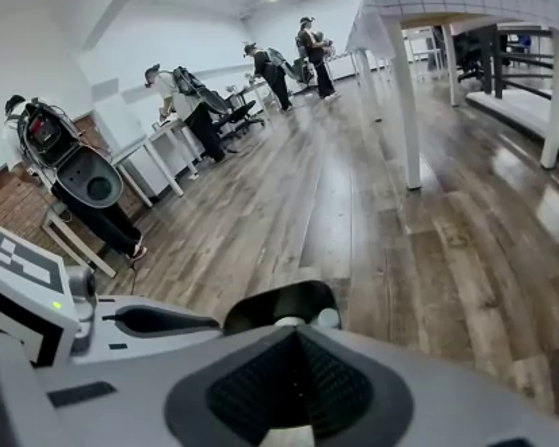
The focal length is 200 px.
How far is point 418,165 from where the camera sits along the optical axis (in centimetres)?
69.2

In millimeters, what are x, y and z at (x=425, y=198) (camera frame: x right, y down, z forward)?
(581, -102, 701)

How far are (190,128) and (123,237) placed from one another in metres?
1.666

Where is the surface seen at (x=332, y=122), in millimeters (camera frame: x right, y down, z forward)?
(541, -1062, 1980)

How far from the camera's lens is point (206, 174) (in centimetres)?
242.7

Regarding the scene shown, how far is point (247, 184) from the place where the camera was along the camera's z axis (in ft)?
5.151

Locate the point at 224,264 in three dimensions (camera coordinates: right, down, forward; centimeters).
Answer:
(-26.0, 19.2, 93.7)

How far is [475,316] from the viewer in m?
0.346

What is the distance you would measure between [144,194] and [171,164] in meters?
0.636

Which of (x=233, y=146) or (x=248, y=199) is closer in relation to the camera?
(x=248, y=199)

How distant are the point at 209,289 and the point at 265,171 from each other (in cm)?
106.2

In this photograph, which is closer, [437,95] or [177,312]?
[177,312]

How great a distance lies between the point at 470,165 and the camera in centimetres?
70.6

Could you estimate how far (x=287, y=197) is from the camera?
1157 mm

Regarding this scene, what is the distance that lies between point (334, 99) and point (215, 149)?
6.863 ft

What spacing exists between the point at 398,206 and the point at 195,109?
8.213 feet

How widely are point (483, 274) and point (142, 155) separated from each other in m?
3.225

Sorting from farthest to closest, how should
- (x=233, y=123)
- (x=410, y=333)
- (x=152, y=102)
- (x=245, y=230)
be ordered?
(x=233, y=123), (x=152, y=102), (x=245, y=230), (x=410, y=333)

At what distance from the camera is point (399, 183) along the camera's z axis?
83.2cm

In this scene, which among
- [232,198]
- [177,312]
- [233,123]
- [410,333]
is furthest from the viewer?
[233,123]

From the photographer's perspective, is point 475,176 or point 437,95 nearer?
point 475,176

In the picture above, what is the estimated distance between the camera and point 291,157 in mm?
1622

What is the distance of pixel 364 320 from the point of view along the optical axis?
1.598 ft
